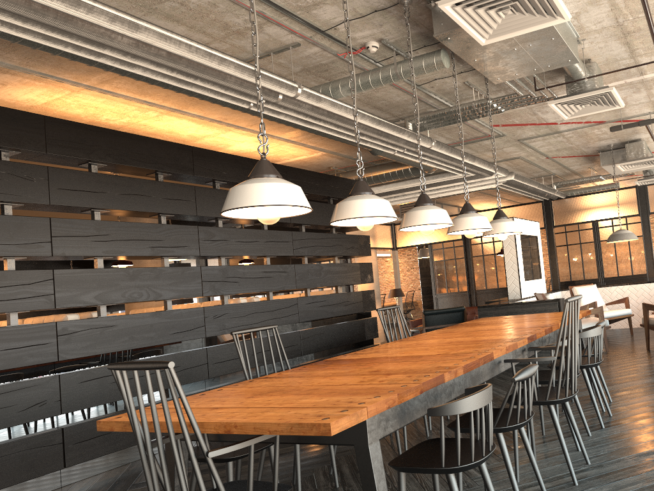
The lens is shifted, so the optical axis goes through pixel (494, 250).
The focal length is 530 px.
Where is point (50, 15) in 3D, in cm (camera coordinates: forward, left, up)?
(267, 224, 118)

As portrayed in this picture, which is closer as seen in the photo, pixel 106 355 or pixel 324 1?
pixel 324 1

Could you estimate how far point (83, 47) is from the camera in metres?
3.07

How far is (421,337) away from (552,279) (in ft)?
24.2

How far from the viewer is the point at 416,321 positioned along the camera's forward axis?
37.3 ft

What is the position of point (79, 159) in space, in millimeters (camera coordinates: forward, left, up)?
(4199, 3290, 721)

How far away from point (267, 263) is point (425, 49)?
311 cm

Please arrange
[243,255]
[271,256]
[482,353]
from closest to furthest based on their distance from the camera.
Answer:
[482,353] → [243,255] → [271,256]

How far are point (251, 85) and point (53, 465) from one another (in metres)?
3.04

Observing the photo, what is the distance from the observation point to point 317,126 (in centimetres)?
488

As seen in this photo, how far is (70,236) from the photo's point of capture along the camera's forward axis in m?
4.05

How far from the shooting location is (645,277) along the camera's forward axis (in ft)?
37.9

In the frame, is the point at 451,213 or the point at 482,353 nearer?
the point at 482,353

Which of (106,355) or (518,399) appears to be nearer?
(518,399)

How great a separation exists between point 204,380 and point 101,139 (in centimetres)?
229

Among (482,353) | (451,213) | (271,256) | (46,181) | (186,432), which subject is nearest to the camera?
(186,432)

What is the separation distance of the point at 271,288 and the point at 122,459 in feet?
6.79

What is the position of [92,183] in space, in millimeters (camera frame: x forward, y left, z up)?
(4240, 3215, 535)

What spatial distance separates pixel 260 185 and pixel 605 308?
7.85 metres

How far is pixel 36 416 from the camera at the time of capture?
3724 millimetres

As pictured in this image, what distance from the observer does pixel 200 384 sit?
16.3 ft

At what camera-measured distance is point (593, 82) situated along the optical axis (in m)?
4.85

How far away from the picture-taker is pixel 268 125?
5.82 m
